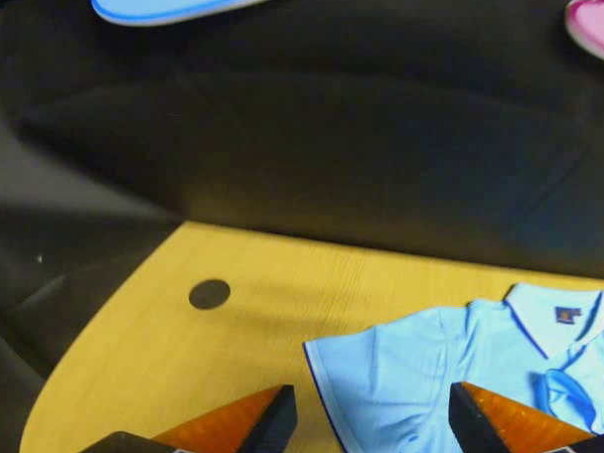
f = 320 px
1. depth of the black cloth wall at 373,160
27.9 centimeters, roughly.
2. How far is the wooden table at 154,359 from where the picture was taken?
About 29.6 centimeters.
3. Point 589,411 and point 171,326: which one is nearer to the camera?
Going with point 589,411.
